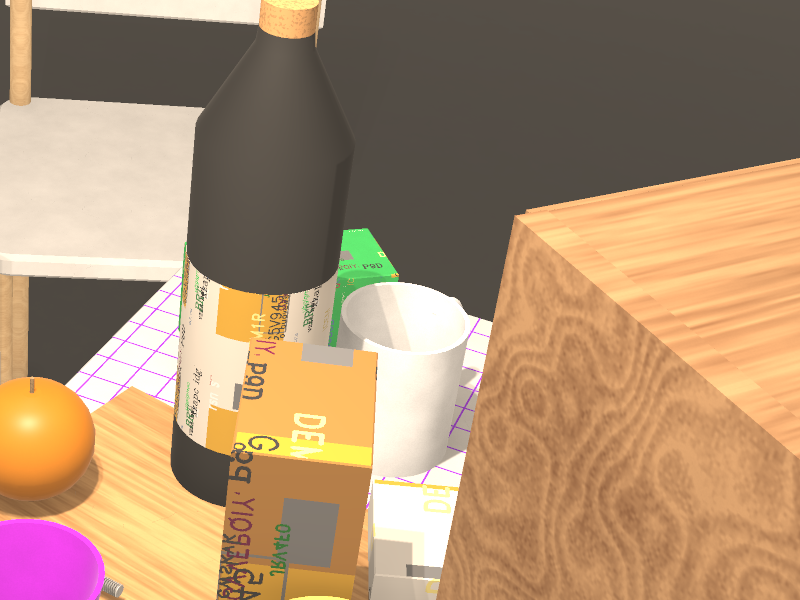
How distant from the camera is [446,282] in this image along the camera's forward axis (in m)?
2.751

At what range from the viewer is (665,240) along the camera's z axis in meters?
0.692

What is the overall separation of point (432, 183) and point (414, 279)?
369 millimetres

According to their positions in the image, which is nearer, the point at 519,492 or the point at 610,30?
the point at 519,492

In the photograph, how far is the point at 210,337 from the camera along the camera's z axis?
0.879 metres

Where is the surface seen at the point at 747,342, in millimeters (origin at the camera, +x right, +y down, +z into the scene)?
(141, 17, 629)

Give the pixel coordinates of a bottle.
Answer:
(257, 231)

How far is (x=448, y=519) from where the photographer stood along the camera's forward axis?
3.004 ft

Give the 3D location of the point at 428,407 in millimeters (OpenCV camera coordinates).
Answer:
(18, 67, 962)

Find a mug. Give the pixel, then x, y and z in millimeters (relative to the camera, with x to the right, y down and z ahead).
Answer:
(406, 376), at (4, 46, 943)

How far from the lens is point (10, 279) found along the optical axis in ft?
5.951

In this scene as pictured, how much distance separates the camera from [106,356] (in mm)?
1052

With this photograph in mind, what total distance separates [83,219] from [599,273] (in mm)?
1305

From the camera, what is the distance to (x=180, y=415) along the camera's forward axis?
928mm

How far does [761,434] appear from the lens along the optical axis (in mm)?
581

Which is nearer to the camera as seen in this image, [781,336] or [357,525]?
[781,336]

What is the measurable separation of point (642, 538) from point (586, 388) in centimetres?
6.8

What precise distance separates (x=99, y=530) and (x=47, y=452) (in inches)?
2.33

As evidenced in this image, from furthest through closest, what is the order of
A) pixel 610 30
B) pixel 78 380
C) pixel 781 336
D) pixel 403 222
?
pixel 610 30, pixel 403 222, pixel 78 380, pixel 781 336
